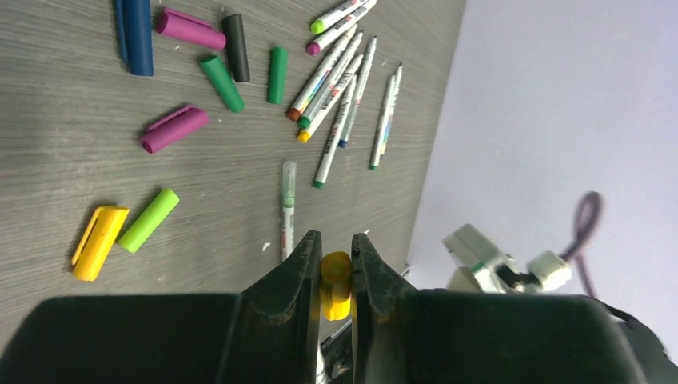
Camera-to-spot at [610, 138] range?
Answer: ~60.4 cm.
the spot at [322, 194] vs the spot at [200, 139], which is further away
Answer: The spot at [322, 194].
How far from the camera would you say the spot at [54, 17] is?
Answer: ~14.8 cm.
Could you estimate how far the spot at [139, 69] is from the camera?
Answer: ~17.5 cm.
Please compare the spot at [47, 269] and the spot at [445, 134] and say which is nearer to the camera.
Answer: The spot at [47, 269].
